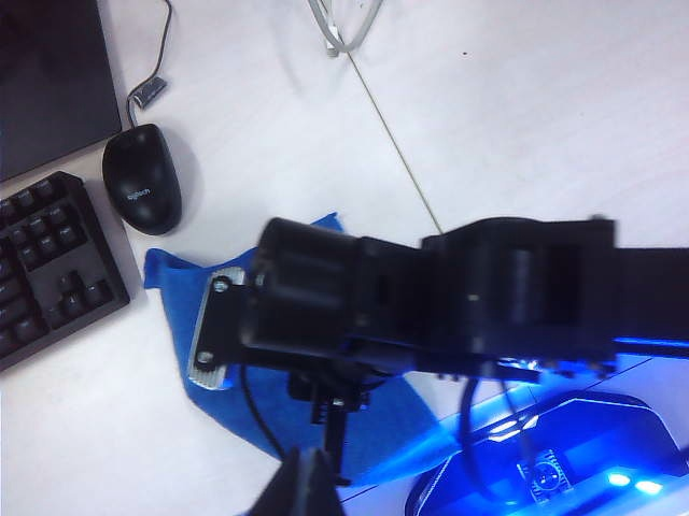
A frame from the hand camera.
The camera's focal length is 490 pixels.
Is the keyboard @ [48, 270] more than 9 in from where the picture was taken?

Yes.

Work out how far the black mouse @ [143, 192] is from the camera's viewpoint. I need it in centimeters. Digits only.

43.6

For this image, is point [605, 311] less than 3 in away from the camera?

No.

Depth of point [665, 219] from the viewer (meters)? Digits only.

0.415

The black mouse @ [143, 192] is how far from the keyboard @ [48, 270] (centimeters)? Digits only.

10.6

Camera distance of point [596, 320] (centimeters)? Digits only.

16.5

